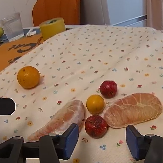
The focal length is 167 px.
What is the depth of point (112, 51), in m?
0.351
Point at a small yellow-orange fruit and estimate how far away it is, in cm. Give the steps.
Location: (95, 103)
Edge pixels: (87, 110), (103, 98)
Size in pixels = sqrt((103 - 87)^2 + (110 - 98)^2) = 20 px
Actual size ≈ 2.5 cm
Distance from the camera = focal length * actual size / size in pixels = 167 * 2.5 / 20 = 20.9 cm
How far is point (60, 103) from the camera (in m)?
0.244
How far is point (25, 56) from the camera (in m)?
0.385
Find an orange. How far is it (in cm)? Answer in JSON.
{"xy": [28, 76], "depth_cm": 27.1}
